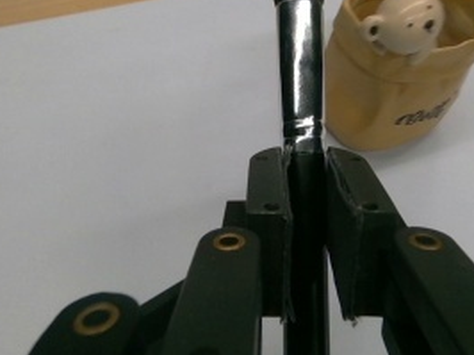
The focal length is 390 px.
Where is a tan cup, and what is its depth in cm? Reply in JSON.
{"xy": [389, 97], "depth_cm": 19.4}
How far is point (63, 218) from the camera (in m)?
0.210
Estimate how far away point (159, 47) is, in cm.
28.4
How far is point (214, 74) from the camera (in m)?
0.270
